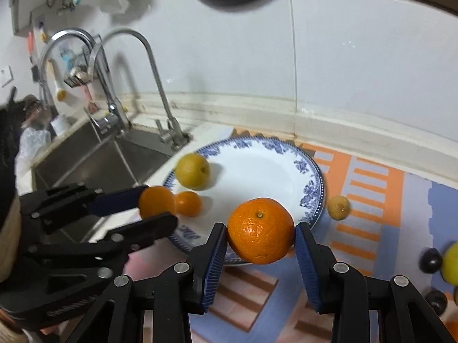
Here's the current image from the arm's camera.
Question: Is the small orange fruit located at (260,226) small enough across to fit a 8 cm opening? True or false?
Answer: True

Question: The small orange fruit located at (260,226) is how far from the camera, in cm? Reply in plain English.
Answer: In camera coordinates, the small orange fruit located at (260,226) has a depth of 11 cm.

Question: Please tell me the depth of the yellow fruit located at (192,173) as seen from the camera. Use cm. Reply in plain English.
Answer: In camera coordinates, the yellow fruit located at (192,173) has a depth of 26 cm.

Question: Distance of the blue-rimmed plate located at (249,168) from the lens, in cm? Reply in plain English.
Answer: The blue-rimmed plate located at (249,168) appears at a camera distance of 30 cm.

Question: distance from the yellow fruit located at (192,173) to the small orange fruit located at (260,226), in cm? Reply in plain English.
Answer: distance from the yellow fruit located at (192,173) to the small orange fruit located at (260,226) is roughly 18 cm

